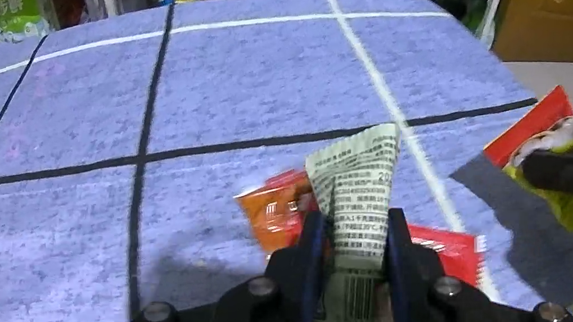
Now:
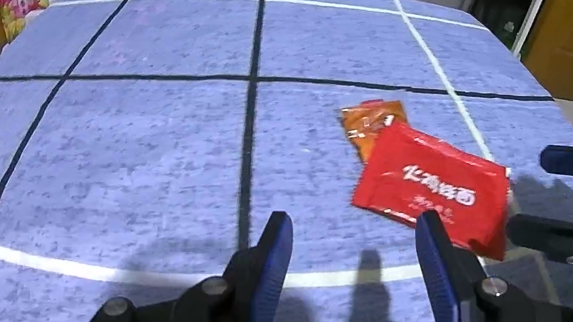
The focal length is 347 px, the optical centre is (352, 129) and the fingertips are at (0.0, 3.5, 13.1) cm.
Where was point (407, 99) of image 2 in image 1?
[338, 152]
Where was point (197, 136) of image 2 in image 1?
[82, 257]
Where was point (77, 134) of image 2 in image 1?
out of view
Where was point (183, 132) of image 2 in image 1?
[69, 252]
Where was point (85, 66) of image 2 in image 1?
out of view
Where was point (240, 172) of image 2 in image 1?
[128, 303]
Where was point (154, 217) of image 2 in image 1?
out of view
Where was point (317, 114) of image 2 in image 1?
[215, 202]
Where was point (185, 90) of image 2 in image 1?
[70, 190]
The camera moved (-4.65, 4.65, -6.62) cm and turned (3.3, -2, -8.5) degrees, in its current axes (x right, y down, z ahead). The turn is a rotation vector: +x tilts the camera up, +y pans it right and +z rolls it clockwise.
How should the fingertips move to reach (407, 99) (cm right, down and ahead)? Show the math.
Match in image 1: (338, 152)
Lens distortion: small
Corrected for the turn = (338, 152) rotated by (-3.3, 2, 8.5) degrees = (345, 171)
Parallax in y = 171 − 99 = 72 px
Pixels from centre = 171 − 129 = 42 px
Depth = (focal length × move down − pixels from centre × move ahead) ÷ parallax = (347 × 4.65 − 42 × (-6.62)) ÷ 72 = (1613.55 − (-278.04)) ÷ 72 = 1891.59 ÷ 72 = 26.3 cm
Right of the camera ≈ 4.3 cm
Down from the camera ≈ -2.2 cm
From the fingertips = (right, down, depth) − fingertips = (4.3, -2.2, 26.3) − (0.0, 3.5, 13.1) = (4.3, -5.7, 13.2) cm
Between the fingers? no
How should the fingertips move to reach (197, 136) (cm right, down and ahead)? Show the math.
Match in image 1: (82, 257)
Lens distortion: too large to triangulate
Depth by eye ≈ 19.3 cm
Right of the camera ≈ -9.3 cm
Down from the camera ≈ 0.4 cm
From the fingertips = (right, down, depth) − fingertips = (-9.3, 0.4, 19.3) − (0.0, 3.5, 13.1) = (-9.3, -3.1, 6.2) cm
Between the fingers? no
